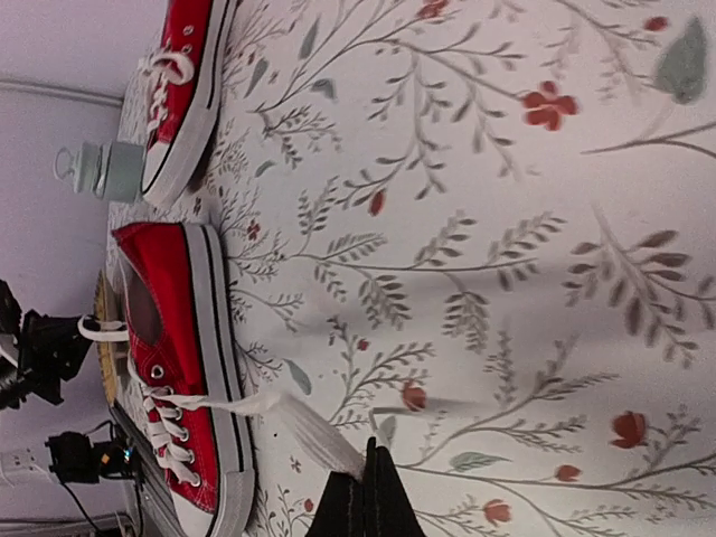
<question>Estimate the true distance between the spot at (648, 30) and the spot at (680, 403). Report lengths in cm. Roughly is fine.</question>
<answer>Roughly 11 cm.</answer>
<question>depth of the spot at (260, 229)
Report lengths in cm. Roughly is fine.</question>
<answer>22 cm.</answer>
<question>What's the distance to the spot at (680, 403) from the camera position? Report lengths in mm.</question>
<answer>About 76 mm.</answer>
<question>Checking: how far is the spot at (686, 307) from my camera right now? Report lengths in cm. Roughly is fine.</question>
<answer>Somewhere near 8 cm.</answer>
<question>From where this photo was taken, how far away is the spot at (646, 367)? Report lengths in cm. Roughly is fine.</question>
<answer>8 cm from the camera.</answer>
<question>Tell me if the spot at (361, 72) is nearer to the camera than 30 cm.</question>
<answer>Yes</answer>
